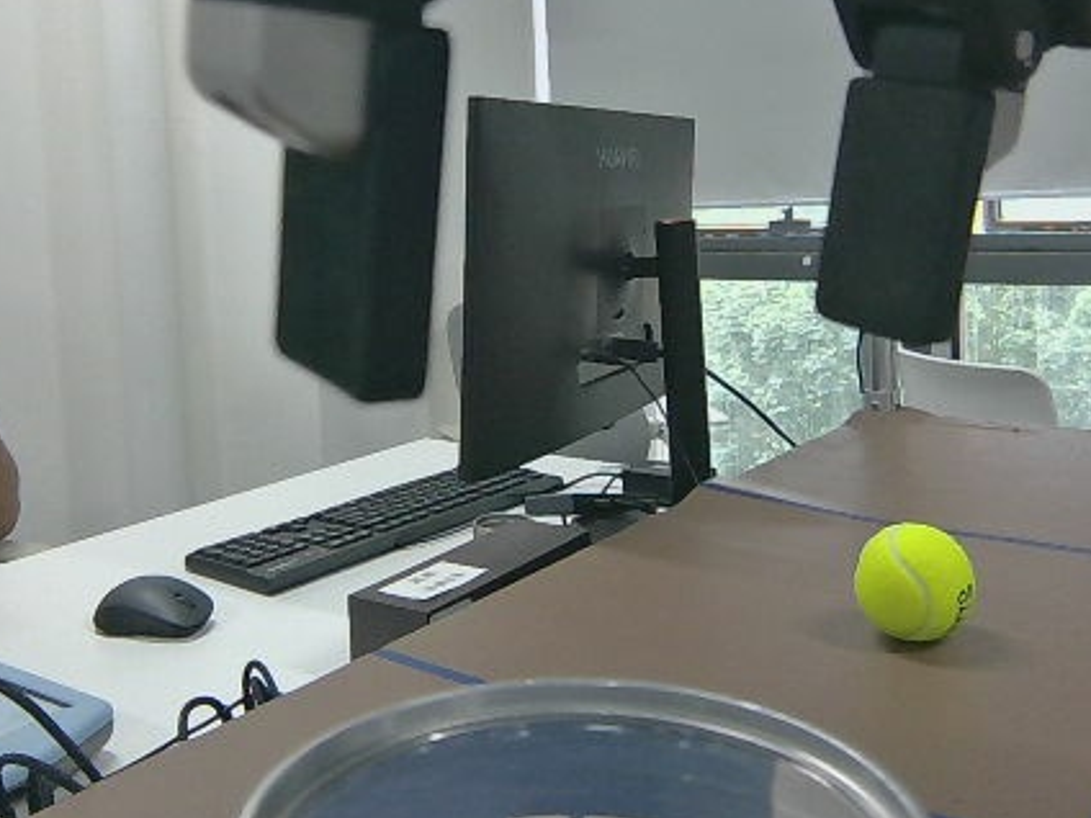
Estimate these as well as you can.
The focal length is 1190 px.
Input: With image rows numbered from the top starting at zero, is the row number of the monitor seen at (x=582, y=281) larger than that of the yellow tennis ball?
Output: no
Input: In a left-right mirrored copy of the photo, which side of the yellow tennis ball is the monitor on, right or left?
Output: right
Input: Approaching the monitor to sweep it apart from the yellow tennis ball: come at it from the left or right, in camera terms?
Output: right
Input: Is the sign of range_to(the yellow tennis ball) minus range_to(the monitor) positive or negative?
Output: negative
